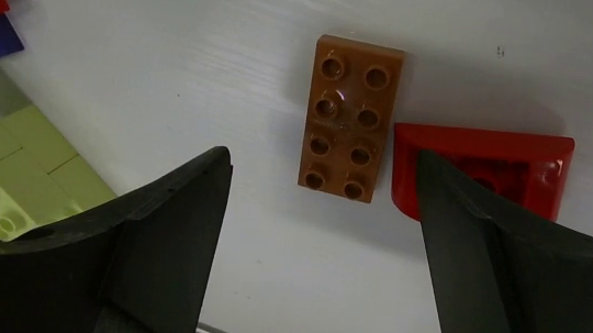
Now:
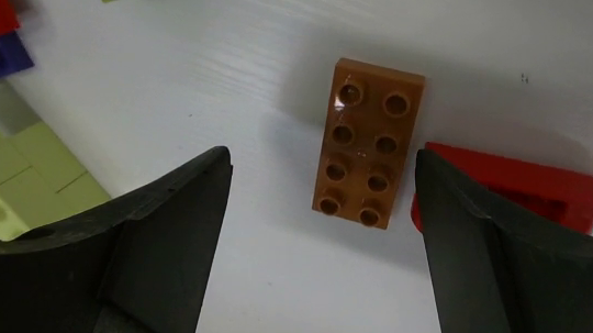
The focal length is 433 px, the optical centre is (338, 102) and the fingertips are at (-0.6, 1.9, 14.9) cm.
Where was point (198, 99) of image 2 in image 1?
[187, 81]
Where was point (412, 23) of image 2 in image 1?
[391, 0]
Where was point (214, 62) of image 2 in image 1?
[202, 43]
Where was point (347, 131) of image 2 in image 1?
[330, 105]
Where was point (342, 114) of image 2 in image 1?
[324, 89]
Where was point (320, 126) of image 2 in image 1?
[304, 101]
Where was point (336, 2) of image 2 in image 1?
out of view
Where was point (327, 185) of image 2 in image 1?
[312, 159]
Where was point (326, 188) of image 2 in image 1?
[311, 163]
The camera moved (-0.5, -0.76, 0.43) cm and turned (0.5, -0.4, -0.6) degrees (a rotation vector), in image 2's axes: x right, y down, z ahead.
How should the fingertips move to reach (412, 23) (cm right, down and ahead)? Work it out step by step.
In image 1: (391, 0)
Lens distortion: small
Without the rotation = (391, 0) rotated by (-0.5, 0.4, 0.6) degrees = (395, 4)
Parallax in y = 4 - 23 = -19 px
Pixels from centre = 4 - 102 = -98 px
Depth = (focal length * move down - pixels from centre * move ahead) / parallax = (433 * (-0.76) - (-98) * 0.43) / (-19) = (-329.08 - (-42.14)) / (-19) = -286.94 / (-19) = 15.1 cm
Right of the camera = (x - centre x) * depth / focal length = (412 - 338) * 15.1 / 433 = 2.6 cm
Down from the camera = (y - centre y) * depth / focal length = (23 - 102) * 15.1 / 433 = -2.8 cm
From the fingertips = (right, down, depth) - fingertips = (2.6, -2.8, 15.1) - (-0.6, 1.9, 14.9) = (3.2, -4.7, 0.2) cm
Would closing now pinch that exact spot? no
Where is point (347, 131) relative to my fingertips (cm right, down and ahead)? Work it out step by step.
In image 1: (330, 105)
Lens distortion: small
Without the rotation = (330, 105) rotated by (-0.5, 0.4, 0.6) degrees = (333, 109)
Parallax in y = 109 - 131 = -22 px
Pixels from centre = 109 - 102 = 7 px
Depth = (focal length * move down - pixels from centre * move ahead) / parallax = (433 * (-0.76) - 7 * 0.43) / (-22) = (-329.08 - 3.01) / (-22) = -332.09 / (-22) = 15.1 cm
Right of the camera = (x - centre x) * depth / focal length = (347 - 338) * 15.1 / 433 = 0.3 cm
Down from the camera = (y - centre y) * depth / focal length = (131 - 102) * 15.1 / 433 = 1.0 cm
From the fingertips = (right, down, depth) - fingertips = (0.3, 1.0, 15.1) - (-0.6, 1.9, 14.9) = (0.9, -0.9, 0.2) cm
Would closing now pinch that exact spot? maybe
